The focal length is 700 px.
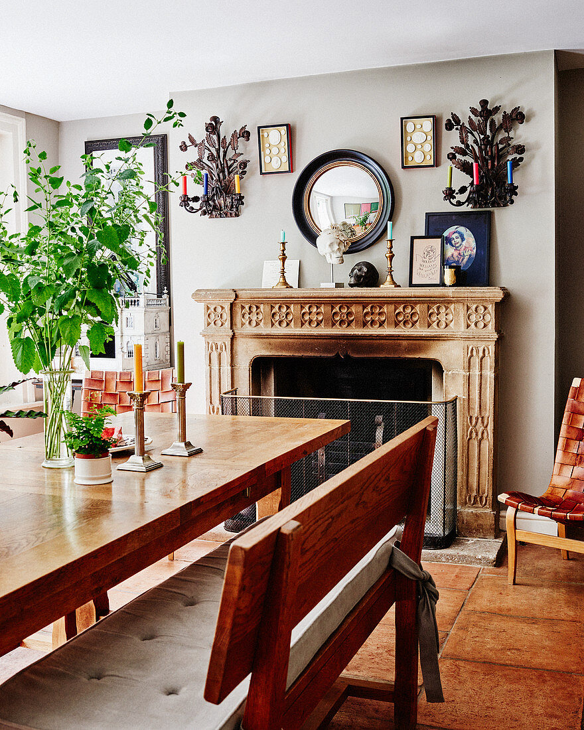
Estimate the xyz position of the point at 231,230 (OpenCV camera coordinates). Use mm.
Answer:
(-373, -834, 4371)

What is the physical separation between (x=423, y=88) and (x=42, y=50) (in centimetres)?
206

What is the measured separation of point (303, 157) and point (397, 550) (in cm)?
294

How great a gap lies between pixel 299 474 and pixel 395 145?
194 cm

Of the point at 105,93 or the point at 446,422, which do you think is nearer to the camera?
the point at 446,422

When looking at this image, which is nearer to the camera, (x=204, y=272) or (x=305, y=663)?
(x=305, y=663)

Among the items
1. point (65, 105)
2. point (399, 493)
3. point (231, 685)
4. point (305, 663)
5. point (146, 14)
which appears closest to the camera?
point (231, 685)

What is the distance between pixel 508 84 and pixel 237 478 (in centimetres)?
298

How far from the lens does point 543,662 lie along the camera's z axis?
2461mm

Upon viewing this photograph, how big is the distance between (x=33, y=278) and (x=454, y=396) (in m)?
2.54

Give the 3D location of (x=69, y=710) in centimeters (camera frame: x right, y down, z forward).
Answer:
(-39, 61, 124)

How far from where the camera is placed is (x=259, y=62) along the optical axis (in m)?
3.88

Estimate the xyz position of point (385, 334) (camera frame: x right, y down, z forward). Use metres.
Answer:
(0.52, -0.17, 3.89)

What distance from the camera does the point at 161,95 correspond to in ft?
15.1

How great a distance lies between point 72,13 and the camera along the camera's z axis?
3.20 m

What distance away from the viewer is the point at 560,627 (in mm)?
2762

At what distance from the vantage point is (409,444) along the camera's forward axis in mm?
1758

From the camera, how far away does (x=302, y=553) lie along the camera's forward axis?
1140mm

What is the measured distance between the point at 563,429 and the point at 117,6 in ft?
9.37

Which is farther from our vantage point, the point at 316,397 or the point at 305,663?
the point at 316,397

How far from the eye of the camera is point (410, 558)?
187 cm

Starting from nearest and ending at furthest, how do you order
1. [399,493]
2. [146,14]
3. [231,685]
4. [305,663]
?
1. [231,685]
2. [305,663]
3. [399,493]
4. [146,14]

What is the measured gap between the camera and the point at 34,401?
514cm
